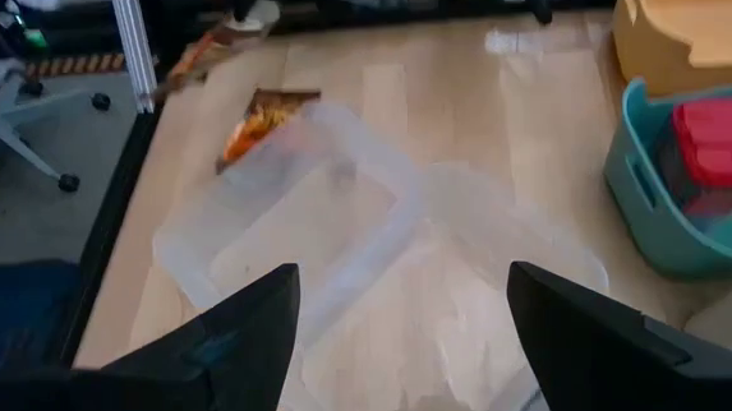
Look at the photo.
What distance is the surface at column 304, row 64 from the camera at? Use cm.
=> 47.2 centimetres
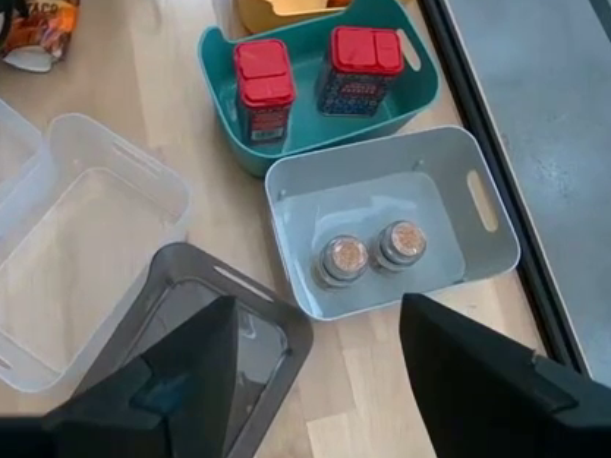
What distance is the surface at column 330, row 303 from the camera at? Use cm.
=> 44.7 centimetres
